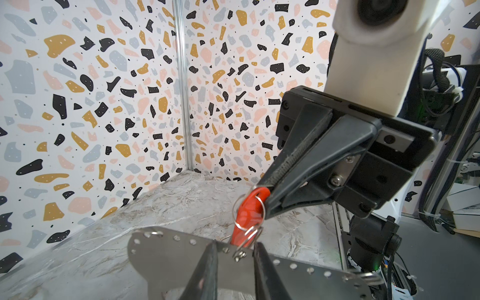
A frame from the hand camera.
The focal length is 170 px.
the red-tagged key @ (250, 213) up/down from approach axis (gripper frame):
up: 21 mm
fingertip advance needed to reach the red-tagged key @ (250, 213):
9 mm
